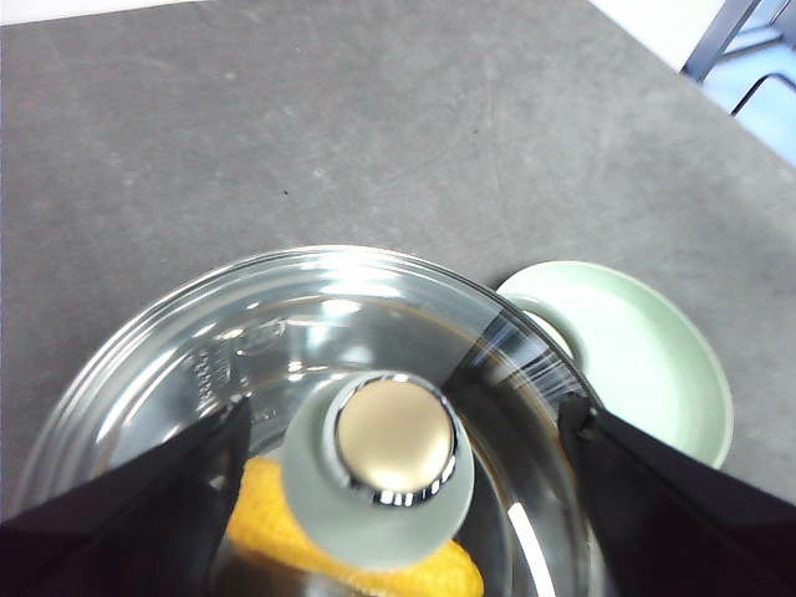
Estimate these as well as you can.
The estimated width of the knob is 1.5 inches.
